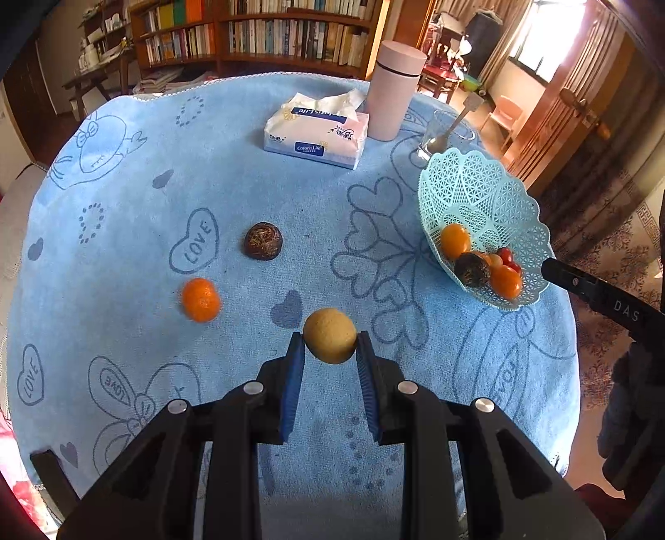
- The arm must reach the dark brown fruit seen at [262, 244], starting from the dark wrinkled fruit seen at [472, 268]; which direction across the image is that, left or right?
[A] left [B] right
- A
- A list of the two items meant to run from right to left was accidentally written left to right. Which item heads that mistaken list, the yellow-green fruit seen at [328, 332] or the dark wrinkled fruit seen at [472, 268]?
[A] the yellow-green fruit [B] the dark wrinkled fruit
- A
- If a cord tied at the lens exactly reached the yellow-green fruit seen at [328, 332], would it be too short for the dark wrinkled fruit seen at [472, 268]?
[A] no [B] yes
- B
